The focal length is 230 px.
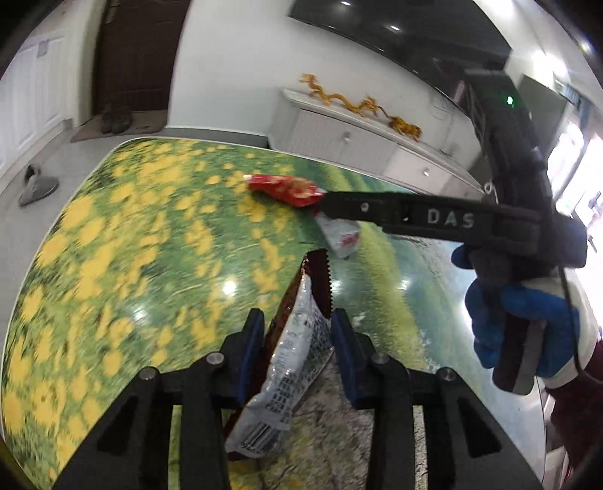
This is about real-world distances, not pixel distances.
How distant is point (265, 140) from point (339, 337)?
1368mm

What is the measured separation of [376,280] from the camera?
0.183 metres

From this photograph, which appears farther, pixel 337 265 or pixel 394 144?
pixel 394 144

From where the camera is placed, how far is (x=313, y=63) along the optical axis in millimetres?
911

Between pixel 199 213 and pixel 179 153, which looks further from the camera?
pixel 179 153

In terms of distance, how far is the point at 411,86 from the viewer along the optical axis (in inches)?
41.18

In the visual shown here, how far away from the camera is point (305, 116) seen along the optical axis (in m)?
0.899

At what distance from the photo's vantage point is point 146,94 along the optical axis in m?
1.175

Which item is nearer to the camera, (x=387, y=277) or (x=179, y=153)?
(x=387, y=277)

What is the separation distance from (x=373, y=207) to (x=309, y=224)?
9.0 cm

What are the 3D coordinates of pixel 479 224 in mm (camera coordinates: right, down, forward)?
(76, -12, 75)

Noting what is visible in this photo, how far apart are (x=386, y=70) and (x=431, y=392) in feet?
4.968

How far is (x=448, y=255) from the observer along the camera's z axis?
256mm

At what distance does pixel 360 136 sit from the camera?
3.358 feet

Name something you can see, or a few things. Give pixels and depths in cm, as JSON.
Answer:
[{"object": "white wrapper", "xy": [341, 235], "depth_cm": 18.6}, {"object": "red snack bag", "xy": [288, 190], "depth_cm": 19.0}, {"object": "flower-print table", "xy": [113, 233], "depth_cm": 13.1}]

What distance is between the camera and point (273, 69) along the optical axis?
917 millimetres

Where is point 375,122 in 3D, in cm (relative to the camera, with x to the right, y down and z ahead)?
(42.4, -73.0, 108.1)

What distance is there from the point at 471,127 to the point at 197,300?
2185 mm
